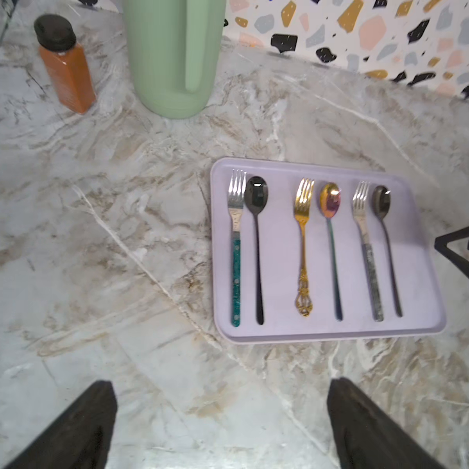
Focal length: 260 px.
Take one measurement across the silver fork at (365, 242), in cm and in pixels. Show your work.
Physical size ≈ 21.3 cm
Opposite edges: (359, 182), (373, 313)
Size in the image = sqrt((373 - 359)^2 + (313 - 182)^2) = 132 px
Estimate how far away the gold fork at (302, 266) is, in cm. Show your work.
Physical size ≈ 20.2 cm
Opposite edges: (302, 315), (304, 178)
Size in the image = sqrt((304 - 302)^2 + (315 - 178)^2) = 137 px
Distance from the camera = focal length * physical size / size in the image = 260 * 20.2 / 137 = 38.3 cm
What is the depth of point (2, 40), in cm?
41.4
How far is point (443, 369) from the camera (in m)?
0.40
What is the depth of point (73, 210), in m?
0.36
